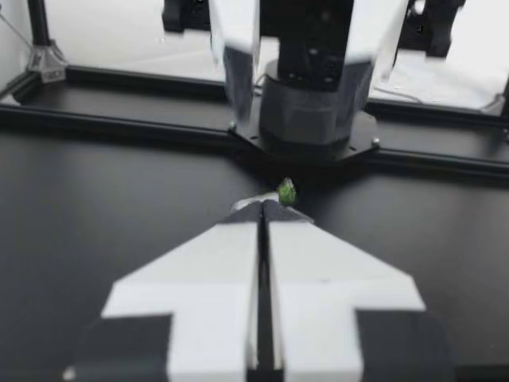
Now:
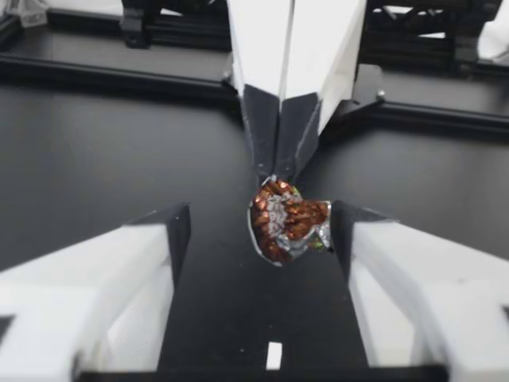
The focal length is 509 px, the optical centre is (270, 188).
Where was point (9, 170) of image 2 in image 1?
[25, 211]
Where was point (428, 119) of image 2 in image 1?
[421, 165]
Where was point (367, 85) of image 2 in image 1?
[362, 133]
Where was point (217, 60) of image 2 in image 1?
[223, 111]
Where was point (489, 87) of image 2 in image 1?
[480, 136]
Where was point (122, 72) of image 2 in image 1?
[132, 122]
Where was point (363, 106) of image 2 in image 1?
[360, 152]
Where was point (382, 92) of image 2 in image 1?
[377, 139]
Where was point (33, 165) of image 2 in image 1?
[47, 206]
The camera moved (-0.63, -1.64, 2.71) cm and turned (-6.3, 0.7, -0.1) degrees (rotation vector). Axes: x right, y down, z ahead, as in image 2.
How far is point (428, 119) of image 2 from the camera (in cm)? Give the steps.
Same point in image 1: (421, 165)
Lens distortion: small
Without the rotation = (421, 165) rotated by (6.3, -0.7, 0.1) degrees = (416, 109)
Parallax in x = 416 - 428 = -12 px
Pixels from centre = 416 - 270 = 146 px
Depth = (focal length × move right - pixels from centre × move ahead) / parallax = (509 × (-0.63) - 146 × 2.71) / (-12) = (-320.67 - 395.66) / (-12) = -716.33 / (-12) = 59.7 cm
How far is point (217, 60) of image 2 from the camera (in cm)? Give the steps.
Same point in image 1: (223, 111)
Lens distortion: small
Without the rotation = (223, 111) rotated by (6.3, -0.7, 0.1) degrees = (216, 52)
Parallax in y = 52 - 60 = -8 px, too small to triangulate
Estimated depth ≈ 70.1 cm
